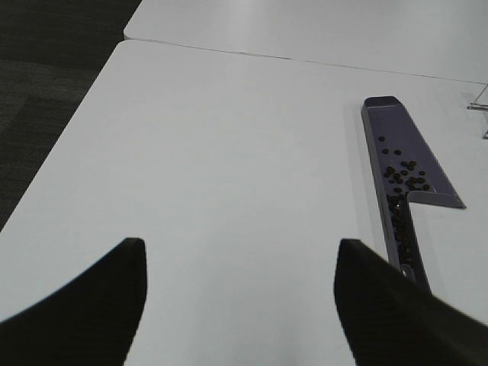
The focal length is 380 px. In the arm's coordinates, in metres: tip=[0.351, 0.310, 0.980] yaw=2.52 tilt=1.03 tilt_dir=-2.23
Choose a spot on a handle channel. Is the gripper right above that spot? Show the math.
Handle channel: pixel (400, 224)
Where the gripper would land: below the image
Offset right in the image ≈ 0.201 m
Offset up in the image ≈ 0.162 m
Image right, in the arm's axes = (cos(yaw), sin(yaw)) = (cos(2.52), sin(2.52)) = (-0.813, 0.582)
Image up, in the arm's axes = (-sin(yaw), cos(yaw)) = (-0.582, -0.813)
Move = offset right × image right + offset up × image up = 0.201 × (-0.813, 0.582) + 0.162 × (-0.582, -0.813) = (-0.258, -0.015) m
Goal = tip + move = (0.351, 0.310) + (-0.258, -0.015) = (0.093, 0.295) m
Length of the move = √((-0.258)² + (-0.015)²) = 0.258 m
Lined up (within 0.02 m)? 0.258 ≥ 0.02, so no
